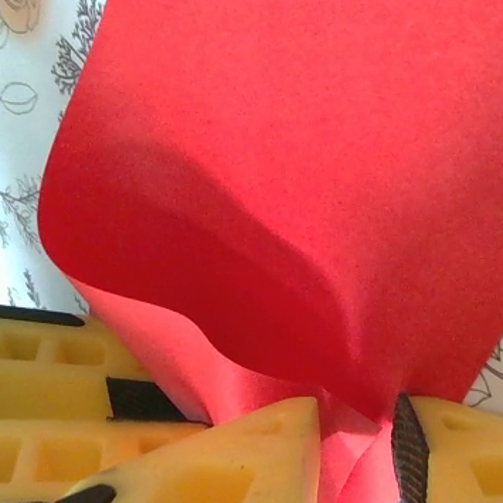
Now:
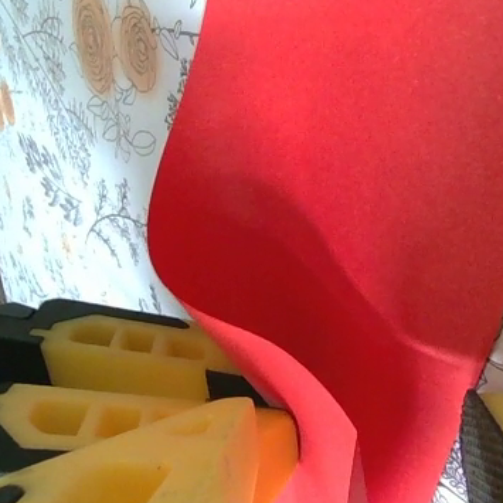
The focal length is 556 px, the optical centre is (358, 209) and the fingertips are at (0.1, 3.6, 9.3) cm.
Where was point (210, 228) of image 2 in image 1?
[129, 211]
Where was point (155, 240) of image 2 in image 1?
[48, 222]
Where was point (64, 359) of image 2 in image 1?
out of view
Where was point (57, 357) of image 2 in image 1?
out of view
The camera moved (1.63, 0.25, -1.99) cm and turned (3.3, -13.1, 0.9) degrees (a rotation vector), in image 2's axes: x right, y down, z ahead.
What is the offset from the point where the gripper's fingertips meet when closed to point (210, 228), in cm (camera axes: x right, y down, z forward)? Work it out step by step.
In image 1: (129, 211)
Lens distortion: small
Without the rotation = (129, 211) rotated by (-3.3, 13.1, -0.9) degrees = (267, 244)
Shift in x = 267 − 210 = 57 px
Pixels from centre = 267 − 358 = -91 px
Depth = (focal length × move right − pixels from centre × move ahead) ÷ shift = (556 × 1.63 − (-91) × (-1.99)) ÷ 57 = (906.28 − 181.09) ÷ 57 = 725.19 ÷ 57 = 12.7 cm
Right of the camera = (x − centre x) × depth ÷ focal length = (210 − 358) × 12.7 ÷ 556 = -3.4 cm
Down from the camera = (y − centre y) × depth ÷ focal length = (228 − 209) × 12.7 ÷ 556 = 0.4 cm
From the fingertips = (right, down, depth) − fingertips = (-3.4, 0.4, 12.7) − (0.1, 3.6, 9.3) = (-3.5, -3.2, 3.4) cm
Is that point where the fingertips would close? no
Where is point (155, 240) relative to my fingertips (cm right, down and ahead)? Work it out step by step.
In image 1: (48, 222)
Lens distortion: small
Without the rotation = (48, 222) rotated by (-3.3, 13.1, -0.9) degrees = (198, 255)
Shift in x = 198 − 155 = 43 px
Pixels from centre = 198 − 358 = -160 px
Depth = (focal length × move right − pixels from centre × move ahead) ÷ shift = (556 × 1.63 − (-160) × (-1.99)) ÷ 43 = (906.28 − 318.4) ÷ 43 = 587.88 ÷ 43 = 13.7 cm
Right of the camera = (x − centre x) × depth ÷ focal length = (155 − 358) × 13.7 ÷ 556 = -5.0 cm
Down from the camera = (y − centre y) × depth ÷ focal length = (240 − 209) × 13.7 ÷ 556 = 0.8 cm
From the fingertips = (right, down, depth) − fingertips = (-5.0, 0.8, 13.7) − (0.1, 3.6, 9.3) = (-5.1, -2.8, 4.4) cm
Is that point where the fingertips would close? no
